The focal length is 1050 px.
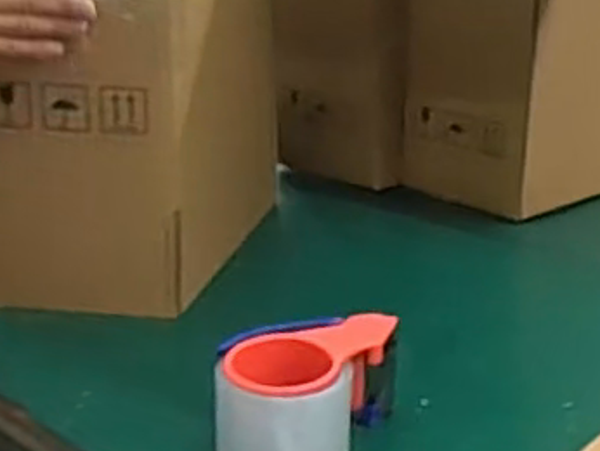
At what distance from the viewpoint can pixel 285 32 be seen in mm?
1446

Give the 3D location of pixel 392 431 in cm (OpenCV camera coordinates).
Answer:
(6.9, 15.2, 77.9)

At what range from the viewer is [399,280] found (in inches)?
45.20

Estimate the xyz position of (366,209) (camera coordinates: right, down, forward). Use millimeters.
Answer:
(85, -21, 1338)

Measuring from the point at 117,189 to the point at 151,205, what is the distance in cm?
3.5

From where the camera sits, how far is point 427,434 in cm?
77.6

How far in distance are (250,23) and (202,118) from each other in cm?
21.9

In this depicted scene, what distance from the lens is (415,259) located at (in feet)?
3.96

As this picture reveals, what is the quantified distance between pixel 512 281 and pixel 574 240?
18.2 centimetres

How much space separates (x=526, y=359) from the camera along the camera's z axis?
0.91 m

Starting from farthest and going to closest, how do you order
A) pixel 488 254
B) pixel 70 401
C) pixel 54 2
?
1. pixel 488 254
2. pixel 54 2
3. pixel 70 401

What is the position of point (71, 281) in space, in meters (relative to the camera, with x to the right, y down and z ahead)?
(-0.216, 0.053, 1.004)

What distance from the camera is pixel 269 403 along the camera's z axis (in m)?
0.72

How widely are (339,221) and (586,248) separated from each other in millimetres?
310

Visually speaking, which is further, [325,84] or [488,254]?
[325,84]

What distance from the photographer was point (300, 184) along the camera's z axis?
4.711 feet

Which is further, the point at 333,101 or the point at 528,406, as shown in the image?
the point at 333,101

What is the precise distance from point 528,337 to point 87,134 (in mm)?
442

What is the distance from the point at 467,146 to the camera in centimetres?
133.0

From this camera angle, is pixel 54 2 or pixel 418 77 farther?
pixel 418 77

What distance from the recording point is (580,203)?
1392 mm

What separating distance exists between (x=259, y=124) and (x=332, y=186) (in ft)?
0.59

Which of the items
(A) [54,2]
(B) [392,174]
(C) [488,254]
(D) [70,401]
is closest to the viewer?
(D) [70,401]
